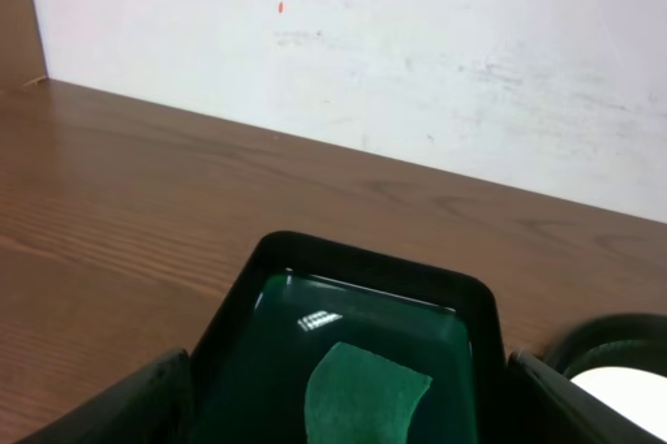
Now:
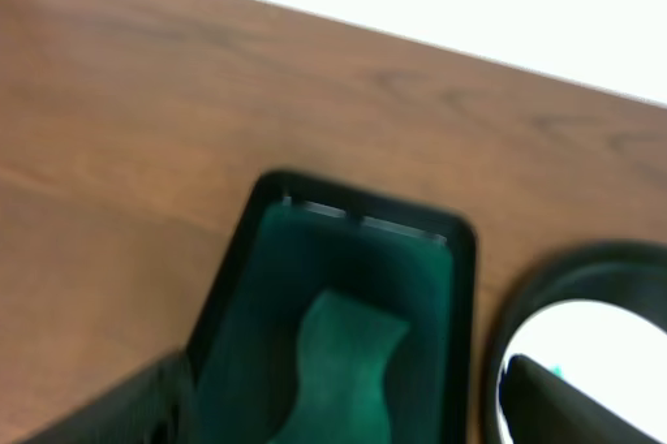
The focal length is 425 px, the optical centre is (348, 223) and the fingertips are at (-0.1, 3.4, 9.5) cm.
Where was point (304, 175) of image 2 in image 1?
[306, 236]
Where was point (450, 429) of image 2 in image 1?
out of view
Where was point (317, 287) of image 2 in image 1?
[325, 346]
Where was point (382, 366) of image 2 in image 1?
[406, 423]
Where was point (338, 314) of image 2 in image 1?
[352, 361]
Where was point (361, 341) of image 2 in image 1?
[382, 393]
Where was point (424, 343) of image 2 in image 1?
[447, 413]
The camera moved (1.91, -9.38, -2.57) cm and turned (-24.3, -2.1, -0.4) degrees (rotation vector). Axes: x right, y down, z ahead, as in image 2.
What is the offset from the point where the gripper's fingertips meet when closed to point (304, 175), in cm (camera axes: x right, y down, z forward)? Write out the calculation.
Match in image 1: (306, 236)
Lens distortion: small
Without the rotation = (306, 236) rotated by (24.3, 2.1, 0.4) degrees = (320, 47)
Disparity in y = 47 − 175 = -128 px
Pixels from centre = 47 − 223 = -176 px
Depth = (focal length × move down − pixels from centre × move ahead) ÷ disparity = (425 × (-9.38) − (-176) × (-2.57)) ÷ (-128) = (-3986.5 − 452.32) ÷ (-128) = -4438.82 ÷ (-128) = 34.7 cm
Right of the camera = (x − centre x) × depth ÷ focal length = (304 − 348) × 34.7 ÷ 425 = -3.6 cm
Down from the camera = (y − centre y) × depth ÷ focal length = (175 − 223) × 34.7 ÷ 425 = -3.9 cm
From the fingertips = (right, down, depth) − fingertips = (-3.6, -3.9, 34.7) − (-0.1, 3.4, 9.5) = (-3.5, -7.3, 25.2) cm
Between the fingers? no
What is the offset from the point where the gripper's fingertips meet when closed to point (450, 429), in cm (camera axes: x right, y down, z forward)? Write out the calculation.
Match in image 1: out of view, so can't triangulate
Depth by eye ≈ 29.1 cm
Right of the camera = (x − centre x) × depth ÷ focal length = (450 − 348) × 29.1 ÷ 425 = 7.0 cm
Down from the camera = (y − centre y) × depth ÷ focal length = (429 − 223) × 29.1 ÷ 425 = 14.1 cm
From the fingertips = (right, down, depth) − fingertips = (7.0, 14.1, 29.1) − (-0.1, 3.4, 9.5) = (7.1, 10.7, 19.6) cm
Between the fingers? no
